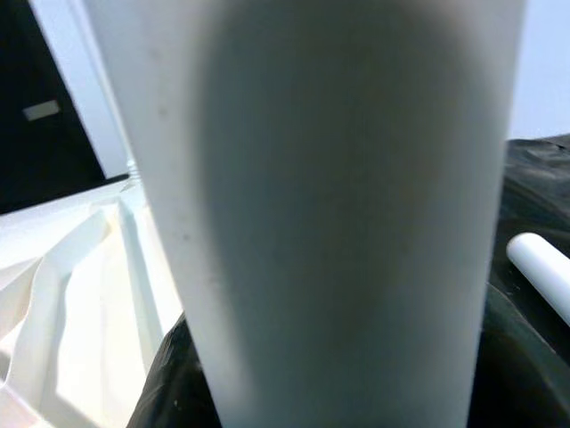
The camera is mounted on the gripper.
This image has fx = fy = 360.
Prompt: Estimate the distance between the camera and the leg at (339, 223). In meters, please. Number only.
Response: 0.048

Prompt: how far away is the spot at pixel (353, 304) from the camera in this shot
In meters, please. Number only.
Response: 0.053

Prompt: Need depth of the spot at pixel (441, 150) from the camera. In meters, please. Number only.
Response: 0.047

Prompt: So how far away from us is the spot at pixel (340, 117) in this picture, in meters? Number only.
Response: 0.044

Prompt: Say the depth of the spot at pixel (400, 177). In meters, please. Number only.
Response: 0.046

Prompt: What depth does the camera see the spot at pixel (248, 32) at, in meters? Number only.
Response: 0.042

